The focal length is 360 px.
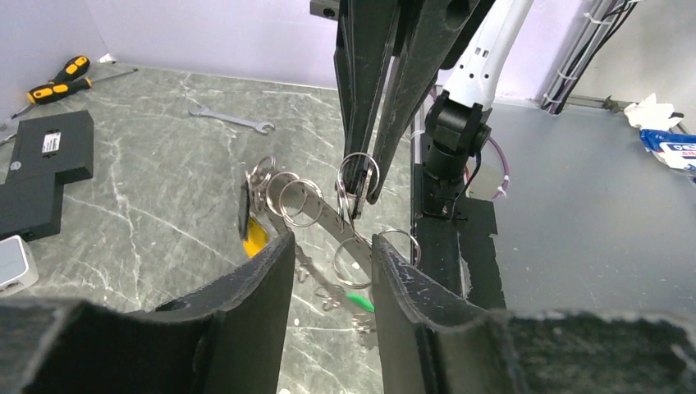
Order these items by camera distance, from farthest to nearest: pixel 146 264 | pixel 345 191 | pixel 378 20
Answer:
pixel 146 264
pixel 345 191
pixel 378 20

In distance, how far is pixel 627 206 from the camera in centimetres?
58.0

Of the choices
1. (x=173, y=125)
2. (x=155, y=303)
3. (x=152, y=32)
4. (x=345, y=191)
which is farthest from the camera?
(x=152, y=32)

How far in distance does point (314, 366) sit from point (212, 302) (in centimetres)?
34.5

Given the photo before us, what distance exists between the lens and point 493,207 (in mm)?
553

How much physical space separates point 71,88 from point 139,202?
0.36 m

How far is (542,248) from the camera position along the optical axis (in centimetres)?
50.8

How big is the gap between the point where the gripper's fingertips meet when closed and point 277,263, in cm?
4.1

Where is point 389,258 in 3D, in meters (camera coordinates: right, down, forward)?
(0.013, 0.019, 0.110)

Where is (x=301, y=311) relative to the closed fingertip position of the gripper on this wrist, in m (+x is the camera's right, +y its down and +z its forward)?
(-0.049, 0.117, 0.276)

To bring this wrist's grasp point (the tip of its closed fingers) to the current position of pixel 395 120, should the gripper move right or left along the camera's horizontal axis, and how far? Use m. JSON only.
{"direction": "right", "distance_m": 0.024}

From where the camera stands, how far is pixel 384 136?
13.9cm

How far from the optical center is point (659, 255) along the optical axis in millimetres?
515

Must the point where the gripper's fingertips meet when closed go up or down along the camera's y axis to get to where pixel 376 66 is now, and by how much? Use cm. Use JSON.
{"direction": "up", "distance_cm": 6.5}

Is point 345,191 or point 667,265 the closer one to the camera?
point 345,191

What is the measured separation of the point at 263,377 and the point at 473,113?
1.462ft

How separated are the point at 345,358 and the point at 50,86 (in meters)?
0.72

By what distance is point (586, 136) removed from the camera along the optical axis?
706 millimetres

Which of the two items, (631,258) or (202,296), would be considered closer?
(202,296)

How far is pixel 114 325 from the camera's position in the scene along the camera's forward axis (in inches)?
1.52

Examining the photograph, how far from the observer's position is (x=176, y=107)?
2.231 ft

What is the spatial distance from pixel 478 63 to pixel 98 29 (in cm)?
82.5

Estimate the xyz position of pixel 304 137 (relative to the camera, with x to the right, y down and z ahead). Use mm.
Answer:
(-78, -112, 645)

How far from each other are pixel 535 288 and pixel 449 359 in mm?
486

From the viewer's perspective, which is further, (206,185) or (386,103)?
(206,185)

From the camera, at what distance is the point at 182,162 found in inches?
22.85

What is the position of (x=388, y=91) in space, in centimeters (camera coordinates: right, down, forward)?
(1.6, -4.1, 13.6)
